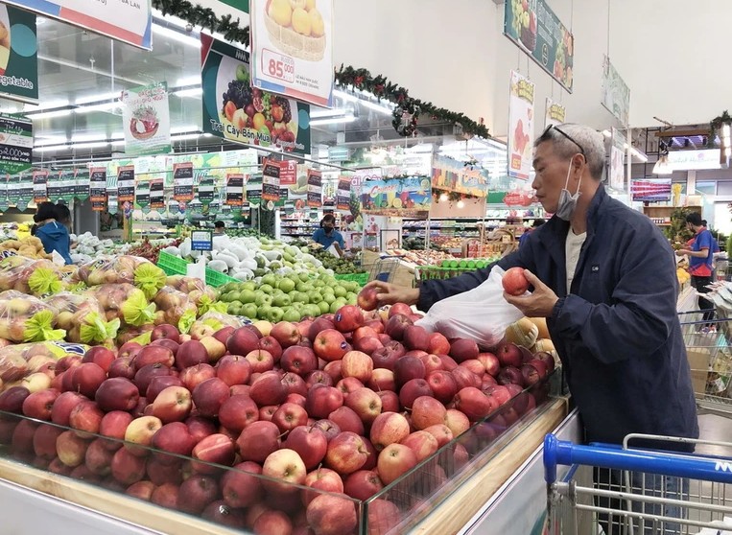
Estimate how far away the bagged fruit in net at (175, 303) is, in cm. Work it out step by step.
Edge pixels: (155, 305), (196, 305)
Actual size ≈ 21.6 cm
Size in pixels = 196 - 155 = 41 px
Focal length ≈ 570 px
Depth = focal length * actual size / size in pixels = 570 * 21.6 / 41 = 300.3 cm
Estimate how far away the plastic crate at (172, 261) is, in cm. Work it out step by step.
Edge pixels: (157, 259), (186, 271)
Actual size ≈ 24.8 cm
Size in pixels = sqrt((186 - 157)^2 + (271 - 259)^2) = 31 px
Depth = focal length * actual size / size in pixels = 570 * 24.8 / 31 = 456.0 cm
